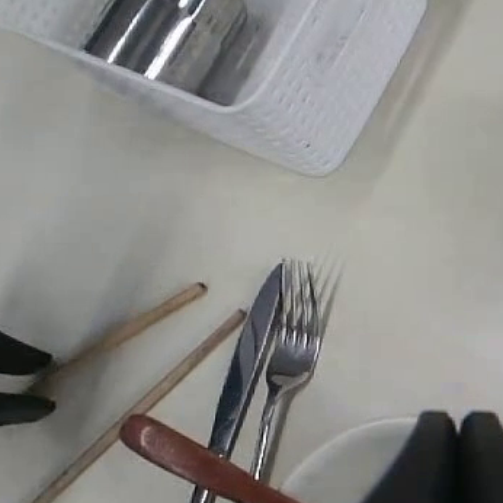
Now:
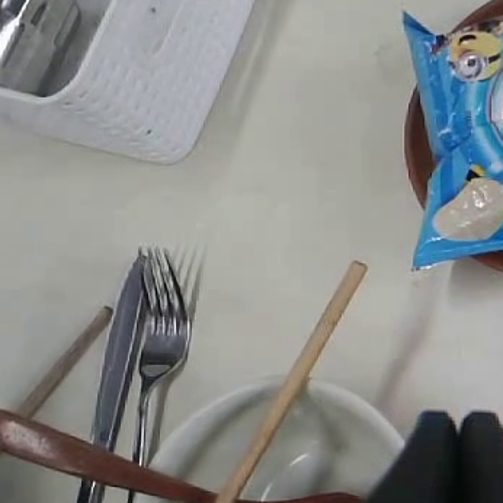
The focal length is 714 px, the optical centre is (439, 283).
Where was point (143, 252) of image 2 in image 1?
[285, 261]
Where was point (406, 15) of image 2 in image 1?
out of view
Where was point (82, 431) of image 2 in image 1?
[201, 429]
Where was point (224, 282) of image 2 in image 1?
[358, 303]
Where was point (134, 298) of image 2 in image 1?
[268, 305]
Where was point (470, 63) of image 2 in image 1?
out of view
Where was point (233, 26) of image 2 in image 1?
[397, 48]
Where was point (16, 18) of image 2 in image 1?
[190, 17]
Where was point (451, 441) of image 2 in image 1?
on the gripper
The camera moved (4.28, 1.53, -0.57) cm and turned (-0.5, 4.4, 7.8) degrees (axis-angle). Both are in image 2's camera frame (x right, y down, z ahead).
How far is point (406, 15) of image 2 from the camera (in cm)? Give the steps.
Match in image 1: out of view, so can't triangulate
Estimated depth: about 33.4 cm
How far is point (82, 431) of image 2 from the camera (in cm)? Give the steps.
Match in image 1: (201, 429)
Lens distortion: small
Without the rotation = (201, 429) rotated by (0.5, -4.4, -7.8) degrees = (162, 462)
Disparity in x = 162 - 82 = 80 px
Pixels from centre = 162 - 439 = -277 px
Depth = (focal length * move right - pixels from centre * move ahead) / disparity = (714 * 4.28 - (-277) * (-0.57)) / 80 = (3055.92 - 157.89) / 80 = 2898.03 / 80 = 36.2 cm
